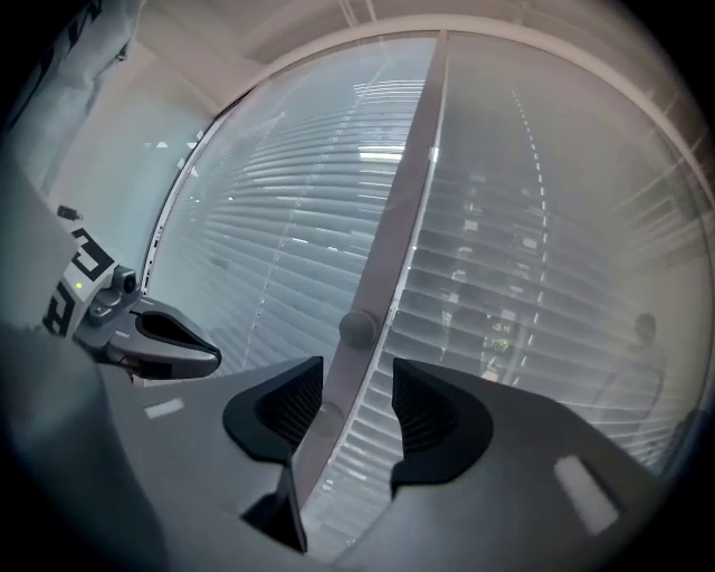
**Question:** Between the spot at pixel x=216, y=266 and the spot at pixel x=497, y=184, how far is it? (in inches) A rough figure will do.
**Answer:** Around 17 inches.

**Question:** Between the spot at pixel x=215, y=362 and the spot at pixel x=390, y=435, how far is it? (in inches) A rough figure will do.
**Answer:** Around 7 inches.

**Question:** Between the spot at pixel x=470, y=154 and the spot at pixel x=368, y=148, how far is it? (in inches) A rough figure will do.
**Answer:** Around 5 inches.

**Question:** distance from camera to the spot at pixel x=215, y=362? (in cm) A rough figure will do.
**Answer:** Around 13 centimeters.

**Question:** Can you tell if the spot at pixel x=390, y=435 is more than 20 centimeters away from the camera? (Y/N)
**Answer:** N.

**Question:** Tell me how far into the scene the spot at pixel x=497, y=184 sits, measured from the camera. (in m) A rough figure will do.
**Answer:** Around 0.13 meters.

